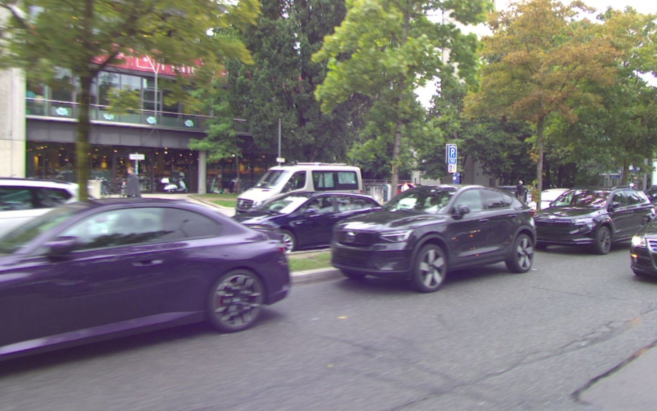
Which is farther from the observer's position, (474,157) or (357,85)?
(474,157)

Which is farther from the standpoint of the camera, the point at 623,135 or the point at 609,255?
the point at 623,135

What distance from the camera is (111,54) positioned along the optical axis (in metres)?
7.02

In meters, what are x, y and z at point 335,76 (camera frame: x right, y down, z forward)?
(0.17, -2.75, 10.90)

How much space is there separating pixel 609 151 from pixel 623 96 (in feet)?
7.85

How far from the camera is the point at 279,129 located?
26.7 metres

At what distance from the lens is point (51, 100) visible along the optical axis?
28.8 meters

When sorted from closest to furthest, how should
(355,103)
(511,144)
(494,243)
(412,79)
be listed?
(494,243) < (412,79) < (355,103) < (511,144)

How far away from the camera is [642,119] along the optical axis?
21.2 meters

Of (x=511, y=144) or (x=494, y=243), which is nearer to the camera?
(x=494, y=243)

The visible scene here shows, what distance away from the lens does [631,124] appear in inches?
712

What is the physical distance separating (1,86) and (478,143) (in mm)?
41225

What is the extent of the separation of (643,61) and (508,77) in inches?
211

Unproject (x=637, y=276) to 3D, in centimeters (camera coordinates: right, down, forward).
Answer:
(532, 117, 845)

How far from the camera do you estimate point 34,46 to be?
633 cm

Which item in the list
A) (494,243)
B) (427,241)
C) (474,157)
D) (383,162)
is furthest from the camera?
(474,157)

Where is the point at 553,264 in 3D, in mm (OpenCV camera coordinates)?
(4549, 1134, 9967)

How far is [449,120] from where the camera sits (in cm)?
4044

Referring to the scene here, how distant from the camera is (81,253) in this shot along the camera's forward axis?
4.43m

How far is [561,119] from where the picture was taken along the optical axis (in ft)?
57.1

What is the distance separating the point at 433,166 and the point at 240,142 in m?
15.4

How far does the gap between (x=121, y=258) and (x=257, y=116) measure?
960 inches

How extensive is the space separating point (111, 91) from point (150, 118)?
2503 cm
